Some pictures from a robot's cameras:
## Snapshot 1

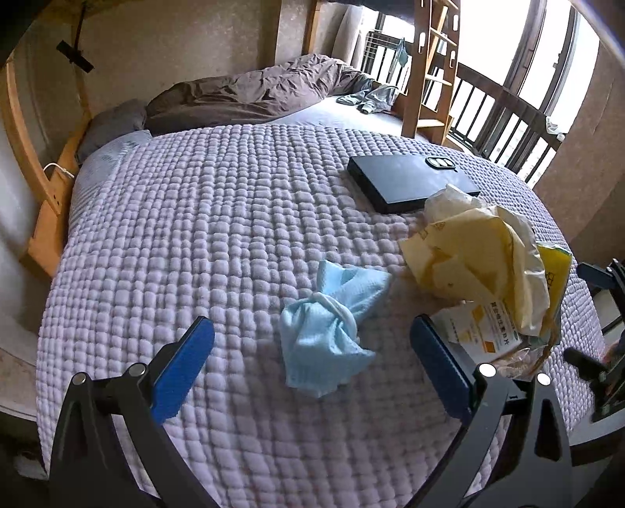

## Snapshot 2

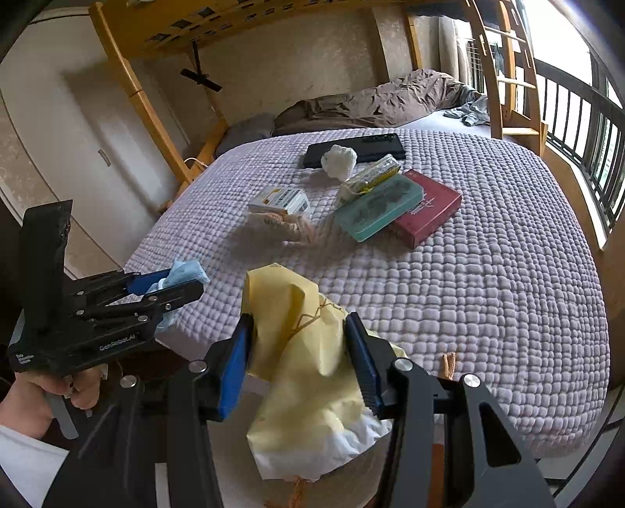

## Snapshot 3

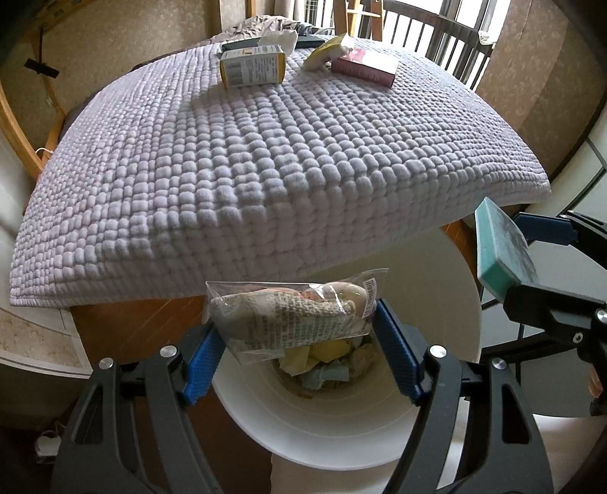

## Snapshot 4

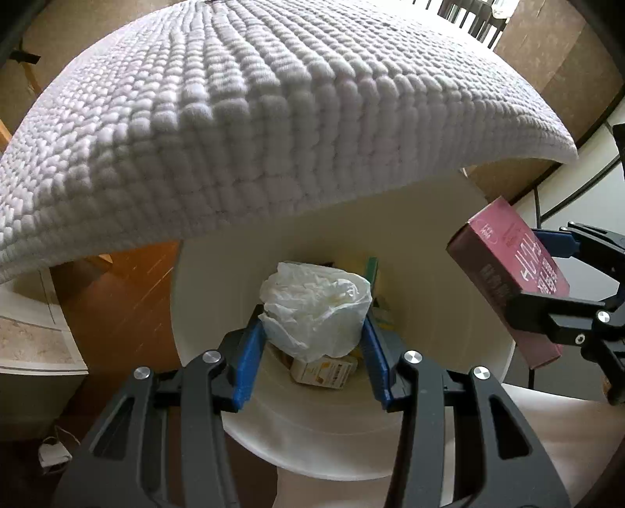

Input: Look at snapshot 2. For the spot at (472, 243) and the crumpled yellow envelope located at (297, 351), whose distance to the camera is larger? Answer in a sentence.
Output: My answer is the spot at (472, 243).
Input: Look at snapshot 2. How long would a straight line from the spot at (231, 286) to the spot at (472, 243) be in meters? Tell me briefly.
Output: Around 0.268 meters.
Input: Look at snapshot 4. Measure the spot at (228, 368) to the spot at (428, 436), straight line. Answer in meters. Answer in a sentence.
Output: That's roughly 0.065 meters.
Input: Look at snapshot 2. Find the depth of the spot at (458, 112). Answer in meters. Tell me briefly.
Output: 1.213 meters or so.
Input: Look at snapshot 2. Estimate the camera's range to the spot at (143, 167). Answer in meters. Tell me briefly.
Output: Roughly 1.416 meters.
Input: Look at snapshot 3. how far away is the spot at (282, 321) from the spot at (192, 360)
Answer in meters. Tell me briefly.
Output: roughly 0.036 meters
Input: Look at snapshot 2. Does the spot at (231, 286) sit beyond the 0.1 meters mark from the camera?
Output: yes
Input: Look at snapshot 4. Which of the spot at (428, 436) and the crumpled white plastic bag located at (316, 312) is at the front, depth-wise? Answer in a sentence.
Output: The spot at (428, 436) is closer.
